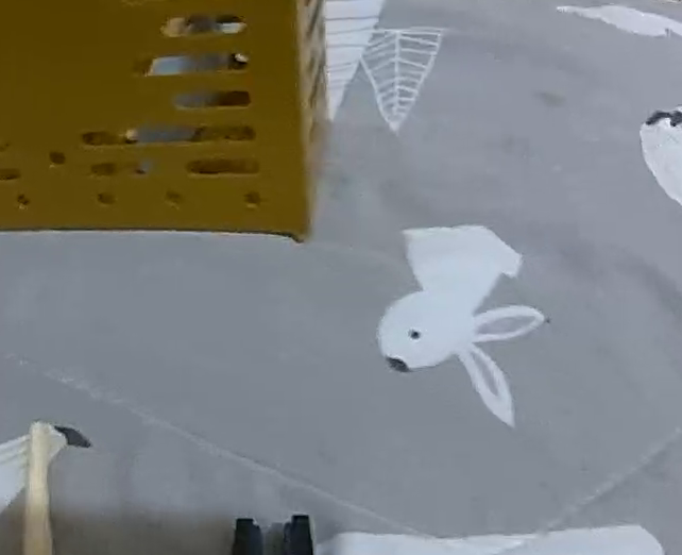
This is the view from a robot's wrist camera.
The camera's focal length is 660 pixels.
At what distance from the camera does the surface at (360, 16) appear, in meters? 0.295 meters.
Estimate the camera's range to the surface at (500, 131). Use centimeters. Estimated at 22.8 centimeters.
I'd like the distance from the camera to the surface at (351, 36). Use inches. Its depth is about 11.0 inches.
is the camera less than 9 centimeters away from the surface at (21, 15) No.
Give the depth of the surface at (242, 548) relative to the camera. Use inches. It's about 4.2 inches away.
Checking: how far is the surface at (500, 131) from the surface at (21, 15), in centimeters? approx 16.1 centimeters
